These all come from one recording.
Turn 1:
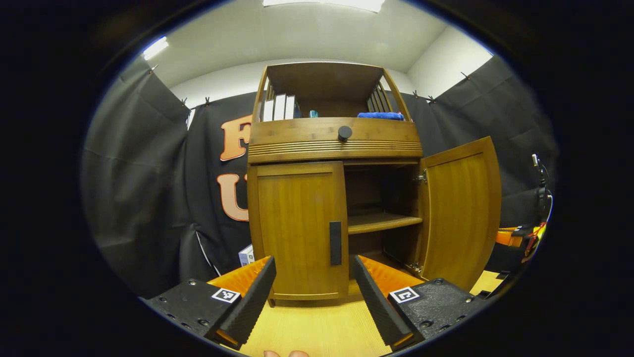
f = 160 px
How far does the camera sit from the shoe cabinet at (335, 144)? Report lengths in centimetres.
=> Its depth is about 43.8 centimeters.
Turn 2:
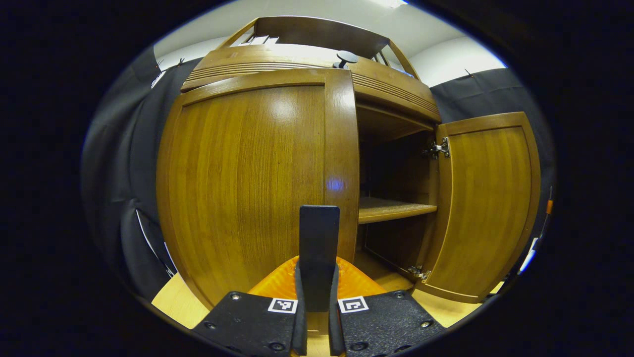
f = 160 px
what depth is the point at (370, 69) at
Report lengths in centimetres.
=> I'd say 23.5 centimeters.
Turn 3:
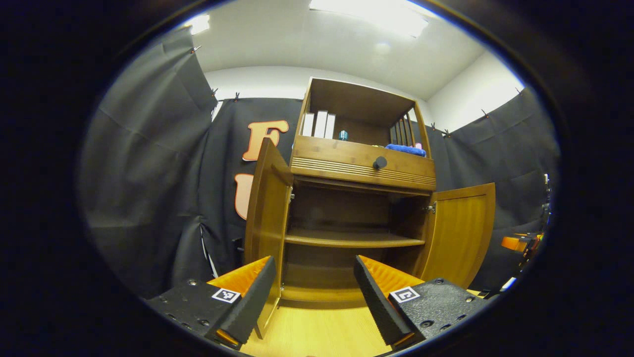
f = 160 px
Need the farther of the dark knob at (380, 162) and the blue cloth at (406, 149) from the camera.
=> The blue cloth, I'd say.
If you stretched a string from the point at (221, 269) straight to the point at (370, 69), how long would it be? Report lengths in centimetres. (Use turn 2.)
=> It's about 46.5 centimeters.
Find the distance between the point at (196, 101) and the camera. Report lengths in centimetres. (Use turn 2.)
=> Roughly 14.3 centimeters.
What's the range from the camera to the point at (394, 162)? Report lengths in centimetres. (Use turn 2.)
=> About 45.9 centimeters.
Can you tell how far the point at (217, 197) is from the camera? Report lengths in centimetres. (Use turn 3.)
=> I'd say 89.8 centimeters.
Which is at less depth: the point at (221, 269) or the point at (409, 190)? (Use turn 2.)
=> The point at (221, 269) sits closer.
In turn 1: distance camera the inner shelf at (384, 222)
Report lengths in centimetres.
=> About 48.5 centimeters.
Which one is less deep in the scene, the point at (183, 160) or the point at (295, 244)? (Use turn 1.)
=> the point at (295, 244)
